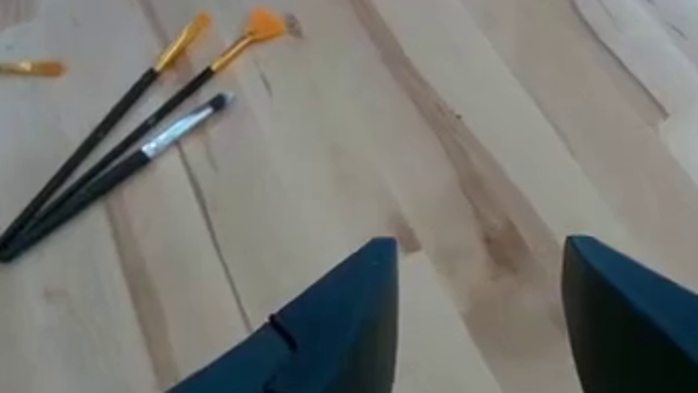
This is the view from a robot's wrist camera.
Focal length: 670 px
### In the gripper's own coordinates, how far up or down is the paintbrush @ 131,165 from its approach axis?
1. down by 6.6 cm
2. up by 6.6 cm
1. down by 6.6 cm

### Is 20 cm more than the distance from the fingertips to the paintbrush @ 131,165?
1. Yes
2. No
2. No

